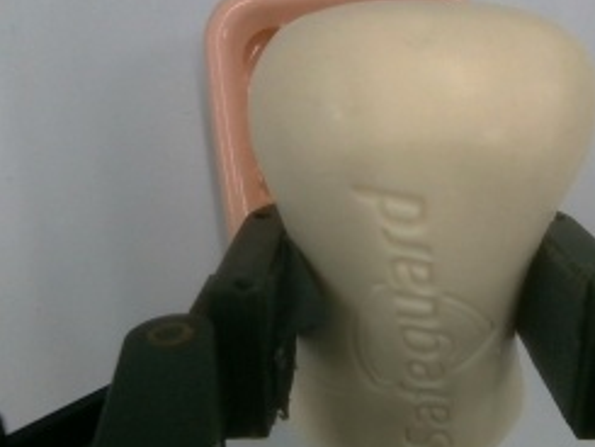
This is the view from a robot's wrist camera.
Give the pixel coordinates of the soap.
x=423, y=214

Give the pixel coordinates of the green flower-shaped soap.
I don't see a green flower-shaped soap.

